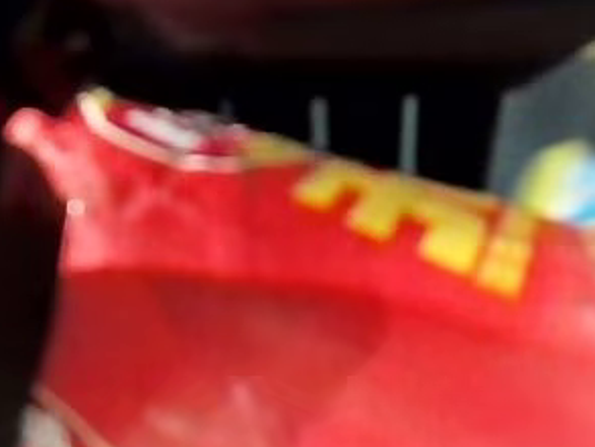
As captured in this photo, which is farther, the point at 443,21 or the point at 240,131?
the point at 240,131

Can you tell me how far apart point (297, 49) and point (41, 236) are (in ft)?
0.12

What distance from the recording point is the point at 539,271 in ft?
0.23

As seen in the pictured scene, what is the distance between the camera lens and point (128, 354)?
7.8cm

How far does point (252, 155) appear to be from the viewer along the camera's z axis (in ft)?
0.27

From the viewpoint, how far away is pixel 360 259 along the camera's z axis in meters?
0.08

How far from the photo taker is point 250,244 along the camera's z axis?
0.258 ft

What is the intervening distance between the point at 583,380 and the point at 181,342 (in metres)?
0.05

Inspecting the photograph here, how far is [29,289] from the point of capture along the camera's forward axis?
0.07 metres

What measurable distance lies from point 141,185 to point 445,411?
0.158 feet

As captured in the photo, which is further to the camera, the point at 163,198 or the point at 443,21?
the point at 163,198

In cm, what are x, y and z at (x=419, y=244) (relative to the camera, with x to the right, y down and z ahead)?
(1.5, 0.3, 7.5)

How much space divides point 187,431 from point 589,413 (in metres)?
0.05

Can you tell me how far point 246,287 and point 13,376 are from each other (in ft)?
0.09

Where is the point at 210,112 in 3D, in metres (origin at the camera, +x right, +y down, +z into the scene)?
(-0.012, -0.015, 0.086)

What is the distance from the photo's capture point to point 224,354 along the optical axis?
76mm

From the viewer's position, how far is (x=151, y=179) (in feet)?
0.27

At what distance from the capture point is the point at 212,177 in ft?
0.27

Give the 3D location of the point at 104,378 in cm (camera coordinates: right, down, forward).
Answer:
(-2.4, 1.9, 7.7)

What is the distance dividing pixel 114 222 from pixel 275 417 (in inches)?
1.28
